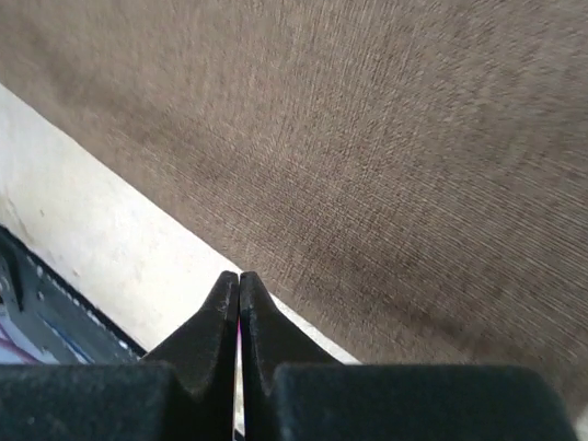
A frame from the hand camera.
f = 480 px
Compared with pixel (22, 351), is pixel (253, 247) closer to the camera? yes
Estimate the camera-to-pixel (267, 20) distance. roughly 0.151 m
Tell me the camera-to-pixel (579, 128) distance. roughly 0.114 m
